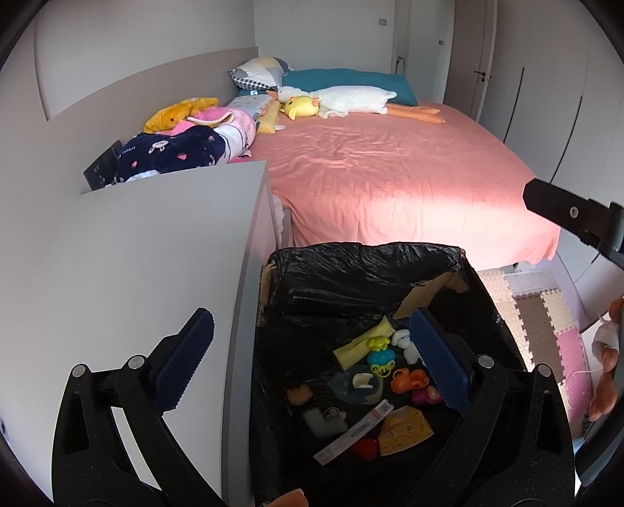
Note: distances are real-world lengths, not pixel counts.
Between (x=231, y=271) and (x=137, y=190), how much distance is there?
28.3 centimetres

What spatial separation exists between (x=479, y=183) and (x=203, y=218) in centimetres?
105.8

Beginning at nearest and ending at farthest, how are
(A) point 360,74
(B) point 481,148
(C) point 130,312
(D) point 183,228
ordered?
(C) point 130,312, (D) point 183,228, (B) point 481,148, (A) point 360,74

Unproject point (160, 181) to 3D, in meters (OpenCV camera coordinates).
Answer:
(-0.262, -0.115, 0.339)

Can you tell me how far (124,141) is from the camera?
502 mm

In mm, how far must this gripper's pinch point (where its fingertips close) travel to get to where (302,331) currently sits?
281

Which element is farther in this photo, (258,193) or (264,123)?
(264,123)

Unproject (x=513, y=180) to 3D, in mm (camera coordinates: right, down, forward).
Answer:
(1009, -348, 873)

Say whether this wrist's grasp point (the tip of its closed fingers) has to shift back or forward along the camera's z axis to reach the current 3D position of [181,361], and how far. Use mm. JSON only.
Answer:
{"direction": "back", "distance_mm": 59}

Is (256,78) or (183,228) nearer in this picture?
(183,228)

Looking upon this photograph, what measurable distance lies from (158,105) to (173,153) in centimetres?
45.1

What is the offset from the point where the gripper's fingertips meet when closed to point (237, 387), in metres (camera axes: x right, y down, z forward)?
(-0.066, 0.085, 0.044)

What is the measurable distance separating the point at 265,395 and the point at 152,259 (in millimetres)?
200

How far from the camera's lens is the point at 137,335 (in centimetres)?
17.1

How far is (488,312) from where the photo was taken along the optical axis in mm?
266

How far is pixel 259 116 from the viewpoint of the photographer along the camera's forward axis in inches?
45.08

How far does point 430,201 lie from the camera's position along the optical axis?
788 millimetres

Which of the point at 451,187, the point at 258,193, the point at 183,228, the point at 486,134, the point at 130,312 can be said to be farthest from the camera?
the point at 486,134

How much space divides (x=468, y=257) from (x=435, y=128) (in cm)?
80.9

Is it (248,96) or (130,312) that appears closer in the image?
(130,312)

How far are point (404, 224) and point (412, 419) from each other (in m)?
0.654

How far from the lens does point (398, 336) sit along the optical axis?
1.438 feet

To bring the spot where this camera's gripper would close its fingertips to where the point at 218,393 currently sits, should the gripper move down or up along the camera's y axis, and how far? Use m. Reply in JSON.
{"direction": "down", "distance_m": 0.075}

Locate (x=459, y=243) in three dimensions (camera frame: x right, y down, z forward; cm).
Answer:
(61.0, -2.1, 88.3)

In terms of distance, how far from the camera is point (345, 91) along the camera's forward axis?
4.160 ft

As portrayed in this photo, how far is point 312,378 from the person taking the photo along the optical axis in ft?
1.325

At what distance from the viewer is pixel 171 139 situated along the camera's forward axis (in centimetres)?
46.1
